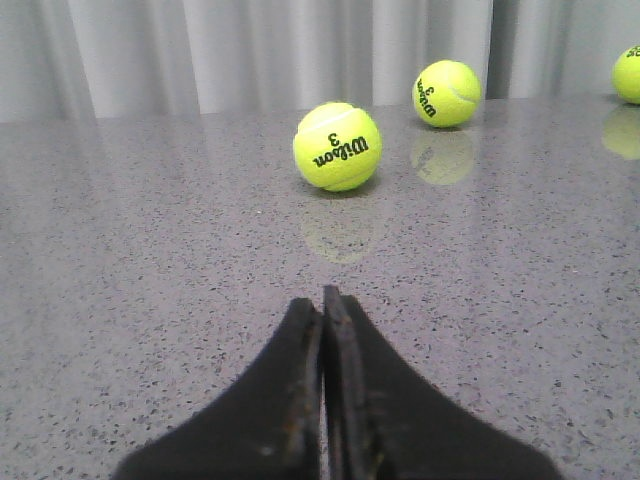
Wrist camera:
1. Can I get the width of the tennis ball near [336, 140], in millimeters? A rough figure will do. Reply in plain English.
From the image, the width of the tennis ball near [336, 140] is estimated at 60 mm.
